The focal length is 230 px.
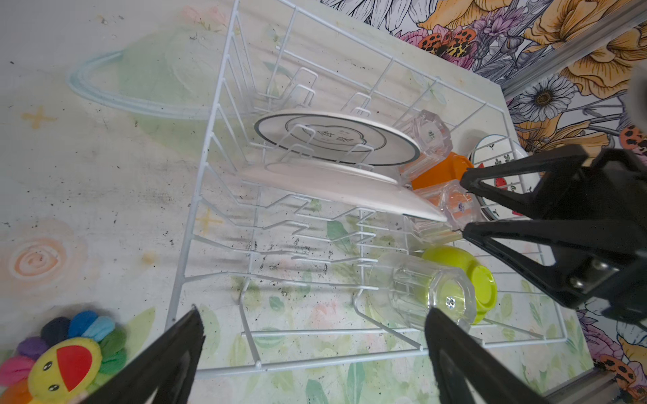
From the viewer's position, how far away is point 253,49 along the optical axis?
0.360 meters

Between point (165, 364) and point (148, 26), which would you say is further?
point (148, 26)

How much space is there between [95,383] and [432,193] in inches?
14.72

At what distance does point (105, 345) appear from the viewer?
0.641 feet

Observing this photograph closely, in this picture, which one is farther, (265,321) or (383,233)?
(383,233)

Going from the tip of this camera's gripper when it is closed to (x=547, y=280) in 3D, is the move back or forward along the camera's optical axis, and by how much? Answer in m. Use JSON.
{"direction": "forward", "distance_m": 0.066}

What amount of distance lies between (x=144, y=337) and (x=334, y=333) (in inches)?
7.97

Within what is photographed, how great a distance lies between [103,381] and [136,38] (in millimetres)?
352

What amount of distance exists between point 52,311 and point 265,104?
1.002 feet

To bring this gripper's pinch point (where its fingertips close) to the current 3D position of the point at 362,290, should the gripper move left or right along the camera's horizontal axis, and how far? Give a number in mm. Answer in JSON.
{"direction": "right", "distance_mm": 67}

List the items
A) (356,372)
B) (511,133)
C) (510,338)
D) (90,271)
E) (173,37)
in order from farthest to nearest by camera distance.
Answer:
(511,133)
(510,338)
(173,37)
(356,372)
(90,271)

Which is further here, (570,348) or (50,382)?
(570,348)

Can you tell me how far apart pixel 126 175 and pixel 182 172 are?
0.171ft

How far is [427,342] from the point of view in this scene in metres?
0.097

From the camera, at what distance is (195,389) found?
0.718 feet

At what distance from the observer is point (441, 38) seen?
0.575 meters

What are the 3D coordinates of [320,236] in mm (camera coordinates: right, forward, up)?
(7, 316, -55)

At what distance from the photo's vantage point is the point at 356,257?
33.0cm

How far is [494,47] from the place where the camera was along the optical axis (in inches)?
23.87

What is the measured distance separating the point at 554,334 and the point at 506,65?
2.155ft

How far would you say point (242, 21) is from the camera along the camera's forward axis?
0.367m

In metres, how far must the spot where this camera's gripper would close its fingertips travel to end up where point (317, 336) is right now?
0.215

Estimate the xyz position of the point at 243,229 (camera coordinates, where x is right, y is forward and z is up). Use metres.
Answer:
(-0.088, 0.278, -0.040)

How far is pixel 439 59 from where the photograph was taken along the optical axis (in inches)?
23.34

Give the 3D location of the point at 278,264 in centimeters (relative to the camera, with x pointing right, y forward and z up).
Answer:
(-4.6, 28.3, -8.2)

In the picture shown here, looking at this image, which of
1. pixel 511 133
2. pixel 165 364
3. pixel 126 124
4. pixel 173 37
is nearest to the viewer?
pixel 165 364

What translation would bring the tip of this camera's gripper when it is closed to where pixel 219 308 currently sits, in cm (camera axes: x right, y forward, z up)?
(-10.3, 15.1, -6.4)
